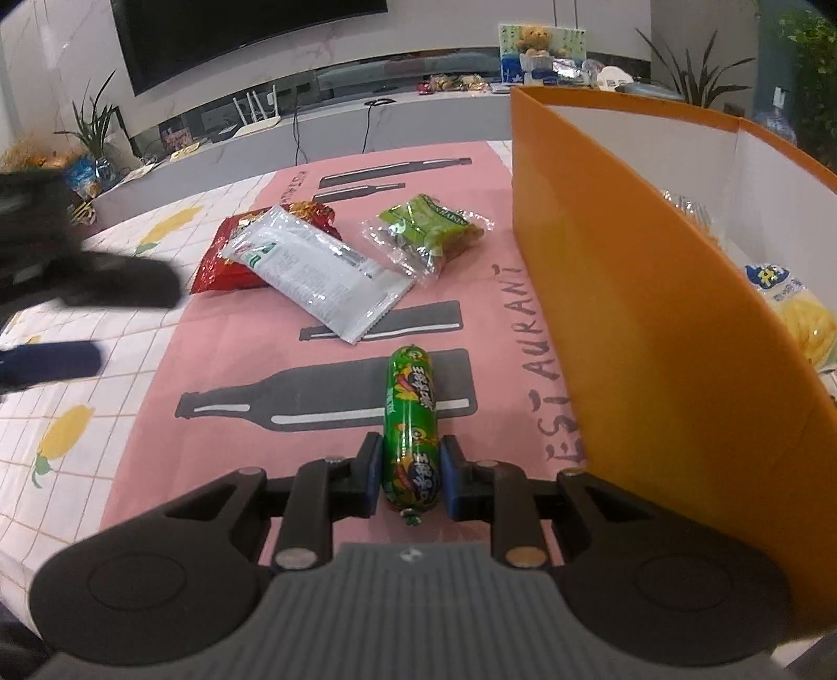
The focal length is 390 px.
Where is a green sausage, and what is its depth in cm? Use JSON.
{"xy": [409, 424], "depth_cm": 13.4}
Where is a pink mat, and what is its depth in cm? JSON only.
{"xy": [230, 361], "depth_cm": 22.4}
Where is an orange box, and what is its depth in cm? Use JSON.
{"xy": [628, 293], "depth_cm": 10.2}
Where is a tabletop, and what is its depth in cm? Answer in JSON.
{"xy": [79, 419], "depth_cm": 20.7}
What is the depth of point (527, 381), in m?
0.19
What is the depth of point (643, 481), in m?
0.10
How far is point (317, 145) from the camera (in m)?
1.30
